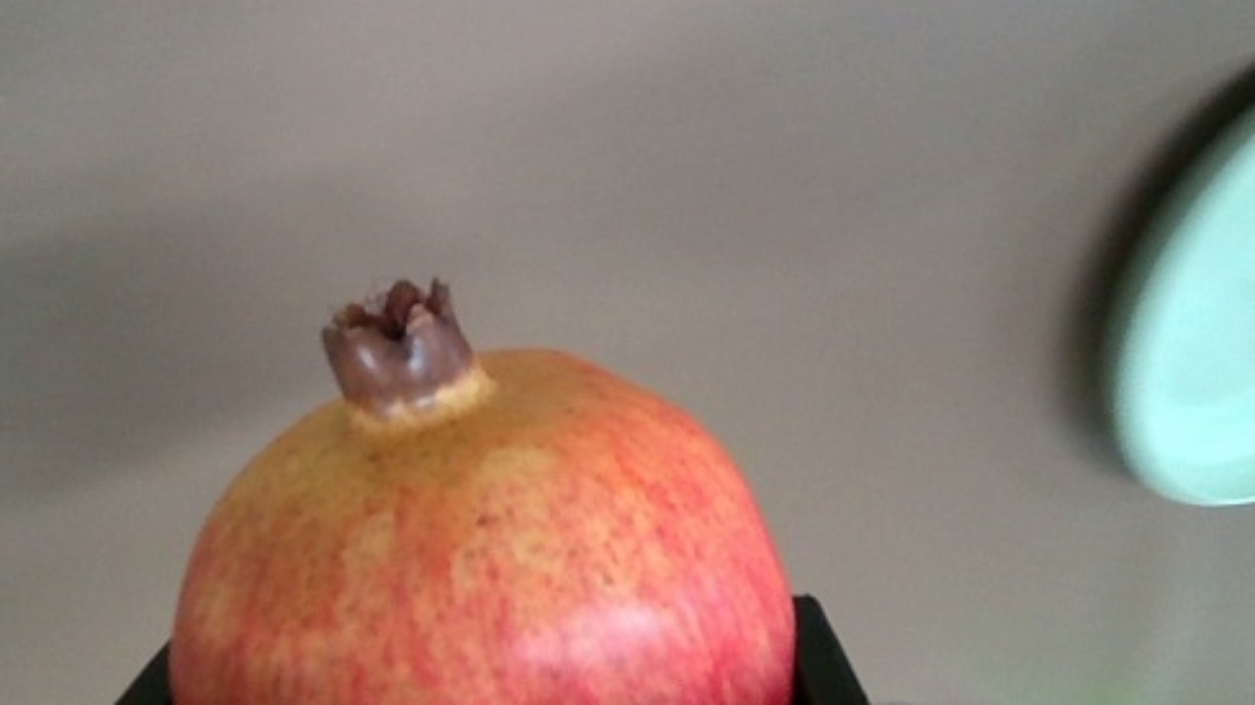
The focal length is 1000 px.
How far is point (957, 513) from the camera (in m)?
0.437
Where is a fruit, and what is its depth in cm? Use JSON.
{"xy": [484, 636], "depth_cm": 10.3}
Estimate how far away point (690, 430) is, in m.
0.129
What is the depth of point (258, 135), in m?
0.270
